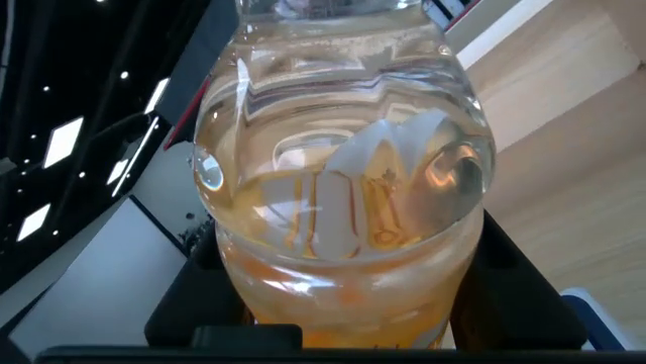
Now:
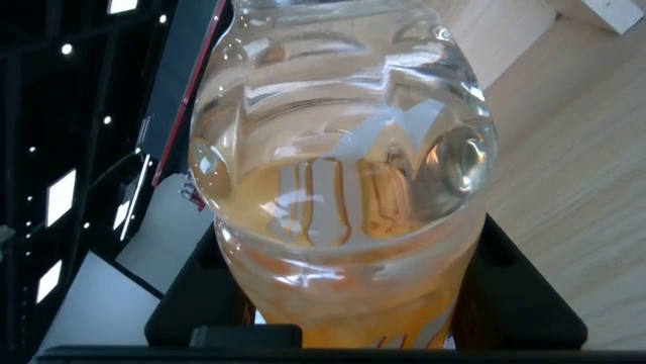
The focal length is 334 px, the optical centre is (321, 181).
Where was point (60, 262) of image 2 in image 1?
[48, 205]
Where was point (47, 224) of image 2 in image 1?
[44, 166]
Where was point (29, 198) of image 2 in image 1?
[33, 136]
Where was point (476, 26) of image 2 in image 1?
[561, 61]
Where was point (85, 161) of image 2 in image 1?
[94, 111]
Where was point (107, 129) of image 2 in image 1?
[122, 85]
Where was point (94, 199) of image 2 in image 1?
[94, 151]
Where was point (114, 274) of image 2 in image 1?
[146, 225]
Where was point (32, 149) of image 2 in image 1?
[46, 88]
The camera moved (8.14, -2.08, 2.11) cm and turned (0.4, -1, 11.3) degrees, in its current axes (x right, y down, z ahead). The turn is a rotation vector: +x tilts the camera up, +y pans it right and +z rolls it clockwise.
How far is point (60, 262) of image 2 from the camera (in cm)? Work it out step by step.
In image 1: (48, 205)
Lens distortion: small
Without the rotation = (48, 205) rotated by (-0.4, 1, -11.3) degrees = (67, 259)
Shift in x = 67 - 60 = 7 px, too small to triangulate
Estimated depth: about 441.5 cm
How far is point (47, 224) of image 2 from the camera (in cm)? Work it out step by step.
In image 1: (44, 166)
Lens distortion: small
Without the rotation = (44, 166) rotated by (-0.4, 1, -11.3) degrees = (56, 222)
Shift in x = 56 - 47 = 9 px, too small to triangulate
Estimated depth: about 373.8 cm
